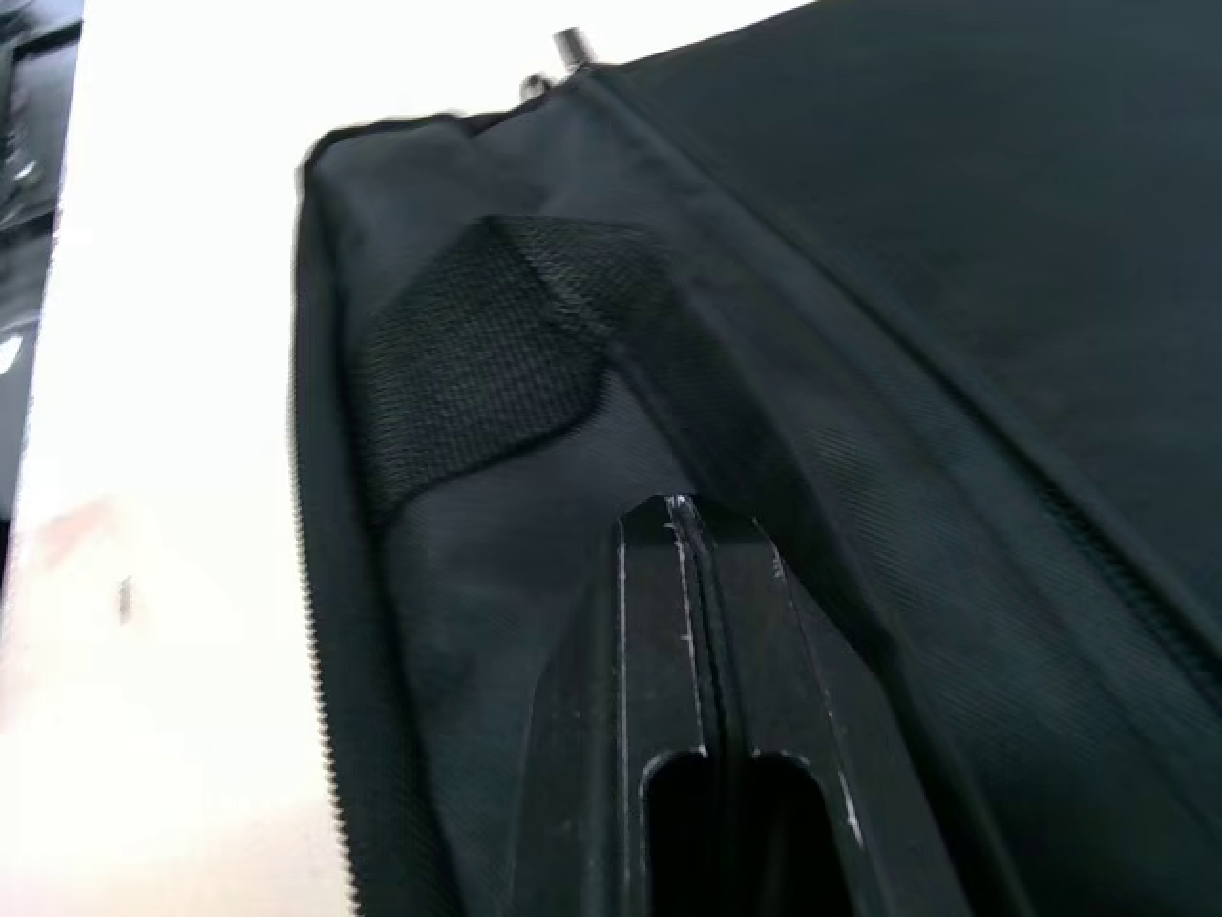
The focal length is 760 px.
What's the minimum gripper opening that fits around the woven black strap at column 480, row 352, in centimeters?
Around 5.6 centimeters, I'd say.
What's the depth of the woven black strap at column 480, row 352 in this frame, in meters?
Looks like 0.122 meters.
